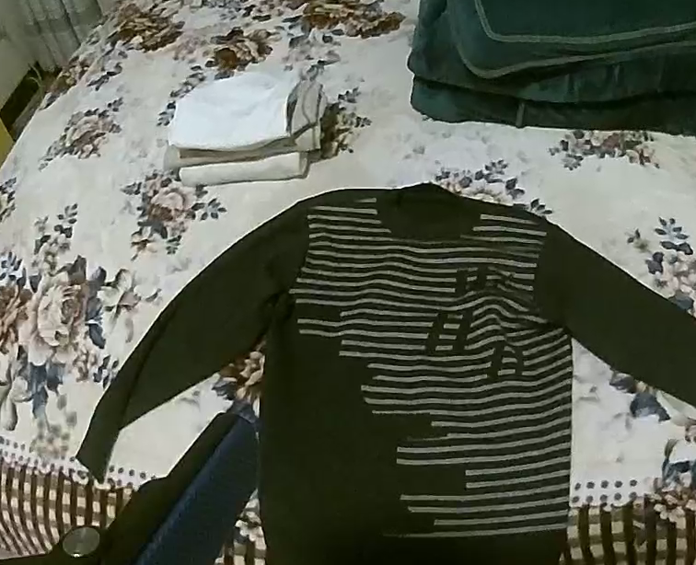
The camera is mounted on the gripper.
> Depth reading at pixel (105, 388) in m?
About 0.826 meters.
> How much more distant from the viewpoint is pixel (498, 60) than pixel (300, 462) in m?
That's about 0.115 meters.
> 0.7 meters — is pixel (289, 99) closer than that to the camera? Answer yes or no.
no
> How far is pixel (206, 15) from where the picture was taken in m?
Approximately 1.322 meters.
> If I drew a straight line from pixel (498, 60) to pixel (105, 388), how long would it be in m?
The distance is about 0.791 meters.
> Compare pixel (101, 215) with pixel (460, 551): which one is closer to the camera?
It's pixel (460, 551).
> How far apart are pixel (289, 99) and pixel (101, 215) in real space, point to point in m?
Looks like 0.421 meters.
